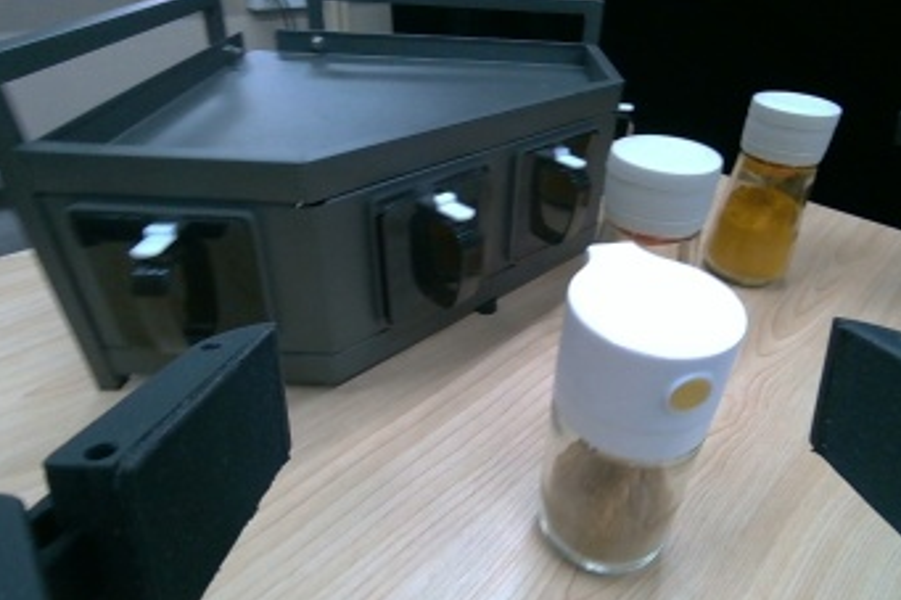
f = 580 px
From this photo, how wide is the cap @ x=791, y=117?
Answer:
approx. 0.054 m
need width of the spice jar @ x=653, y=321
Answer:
approx. 0.055 m
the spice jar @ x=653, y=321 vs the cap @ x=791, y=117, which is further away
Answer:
the cap
